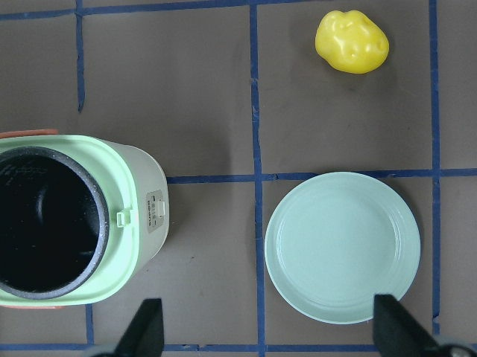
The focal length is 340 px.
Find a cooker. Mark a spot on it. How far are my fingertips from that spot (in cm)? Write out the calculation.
Where the fingertips would meet: pixel (266, 305), depth: about 16.0 cm
Cooker: pixel (141, 207), depth: about 33.7 cm
Ahead = object depth - fingertip depth = 33.7 - 16.0 = 17.7 cm
Right of the fingertips: about -11.0 cm
Down from the fingertips: about -2.9 cm
Straight-line distance = sqrt(ahead^2 + right^2 + down^2) = sqrt(17.7^2 + (-11.0)^2 + (-2.9)^2) = 21.0 cm
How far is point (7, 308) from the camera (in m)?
0.504
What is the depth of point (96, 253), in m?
0.310
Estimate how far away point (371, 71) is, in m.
0.465
